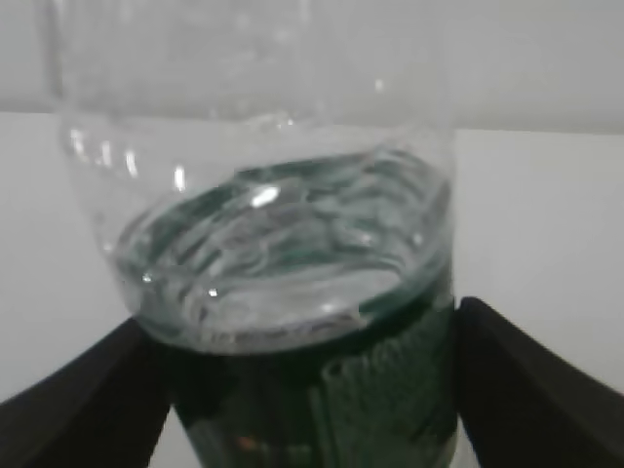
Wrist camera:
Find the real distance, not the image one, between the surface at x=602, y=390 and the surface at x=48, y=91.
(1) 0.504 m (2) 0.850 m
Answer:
(1)
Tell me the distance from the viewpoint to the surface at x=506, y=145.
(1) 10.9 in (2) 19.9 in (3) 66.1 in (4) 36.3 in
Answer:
(1)
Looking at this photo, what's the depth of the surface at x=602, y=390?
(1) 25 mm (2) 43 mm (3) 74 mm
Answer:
(3)
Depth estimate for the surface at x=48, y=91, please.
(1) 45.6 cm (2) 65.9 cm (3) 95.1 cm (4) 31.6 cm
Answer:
(1)
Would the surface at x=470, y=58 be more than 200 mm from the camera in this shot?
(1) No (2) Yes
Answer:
(2)
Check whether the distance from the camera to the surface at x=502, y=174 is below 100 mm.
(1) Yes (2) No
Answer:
(2)
